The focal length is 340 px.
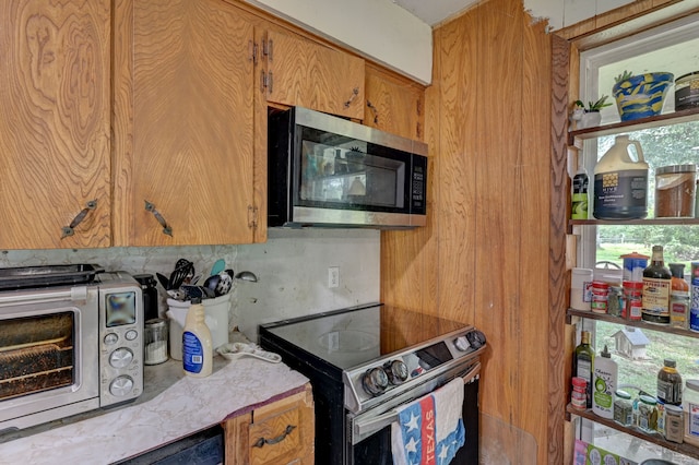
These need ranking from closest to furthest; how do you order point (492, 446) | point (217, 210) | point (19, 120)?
point (19, 120) < point (217, 210) < point (492, 446)

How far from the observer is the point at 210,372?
3.48ft

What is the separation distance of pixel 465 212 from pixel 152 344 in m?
1.41

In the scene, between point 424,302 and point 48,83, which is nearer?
point 48,83

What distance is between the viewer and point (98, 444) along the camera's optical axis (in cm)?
74

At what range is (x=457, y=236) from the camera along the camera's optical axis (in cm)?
168

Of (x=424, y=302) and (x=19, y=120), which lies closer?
(x=19, y=120)

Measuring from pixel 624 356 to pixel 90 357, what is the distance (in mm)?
1821

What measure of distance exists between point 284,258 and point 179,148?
2.42 ft

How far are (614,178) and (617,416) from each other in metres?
0.86

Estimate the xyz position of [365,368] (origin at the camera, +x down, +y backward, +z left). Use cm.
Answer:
(43, -107, -5)

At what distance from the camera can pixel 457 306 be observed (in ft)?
5.50

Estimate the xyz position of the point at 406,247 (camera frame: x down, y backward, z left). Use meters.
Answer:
(0.08, -1.92, -0.33)

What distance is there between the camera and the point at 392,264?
2.00 meters

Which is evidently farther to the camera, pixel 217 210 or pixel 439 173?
pixel 439 173

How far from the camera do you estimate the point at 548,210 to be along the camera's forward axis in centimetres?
136

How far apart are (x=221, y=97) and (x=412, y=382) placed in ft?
3.78

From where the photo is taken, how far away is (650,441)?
113 centimetres

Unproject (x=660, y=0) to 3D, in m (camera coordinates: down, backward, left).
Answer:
(-0.76, -1.11, -1.02)

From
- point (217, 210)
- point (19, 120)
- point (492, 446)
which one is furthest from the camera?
point (492, 446)

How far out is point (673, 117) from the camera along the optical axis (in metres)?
1.12

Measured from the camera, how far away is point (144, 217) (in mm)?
971

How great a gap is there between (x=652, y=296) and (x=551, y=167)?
1.85ft
